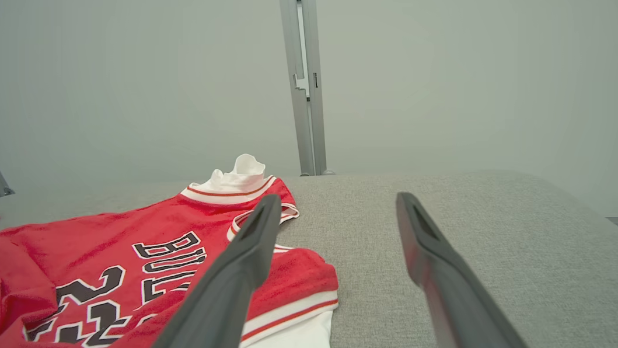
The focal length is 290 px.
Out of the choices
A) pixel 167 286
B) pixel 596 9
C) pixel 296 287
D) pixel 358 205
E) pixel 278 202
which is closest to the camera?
pixel 278 202

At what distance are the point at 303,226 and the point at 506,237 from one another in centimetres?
23.5

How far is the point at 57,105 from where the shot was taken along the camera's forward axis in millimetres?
811

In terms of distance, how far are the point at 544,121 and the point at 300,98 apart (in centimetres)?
62.1

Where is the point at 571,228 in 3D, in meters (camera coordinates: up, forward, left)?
(-0.066, 0.319, -0.317)

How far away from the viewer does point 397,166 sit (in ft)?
2.58

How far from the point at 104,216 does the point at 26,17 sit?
27.95 inches

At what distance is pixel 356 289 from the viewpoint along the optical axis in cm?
25.9

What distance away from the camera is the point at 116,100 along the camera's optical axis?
0.79 meters

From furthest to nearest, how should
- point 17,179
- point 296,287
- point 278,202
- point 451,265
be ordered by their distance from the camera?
point 17,179 > point 296,287 > point 278,202 > point 451,265

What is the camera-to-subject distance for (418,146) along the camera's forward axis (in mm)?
750

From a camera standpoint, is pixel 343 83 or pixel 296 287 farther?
pixel 343 83

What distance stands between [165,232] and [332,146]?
518 mm

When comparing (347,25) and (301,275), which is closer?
(301,275)

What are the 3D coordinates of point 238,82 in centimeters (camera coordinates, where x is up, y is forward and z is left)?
(23.1, 73.4, 17.5)

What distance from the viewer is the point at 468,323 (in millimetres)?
59

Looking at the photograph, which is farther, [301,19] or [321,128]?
[321,128]

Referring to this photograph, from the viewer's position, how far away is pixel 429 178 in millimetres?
460

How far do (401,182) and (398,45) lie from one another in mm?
377

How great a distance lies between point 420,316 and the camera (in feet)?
0.76

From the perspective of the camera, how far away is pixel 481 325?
0.190ft

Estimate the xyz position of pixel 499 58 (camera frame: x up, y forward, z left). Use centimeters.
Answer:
(26.8, 63.5, -44.2)

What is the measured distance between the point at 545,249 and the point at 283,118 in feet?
2.03
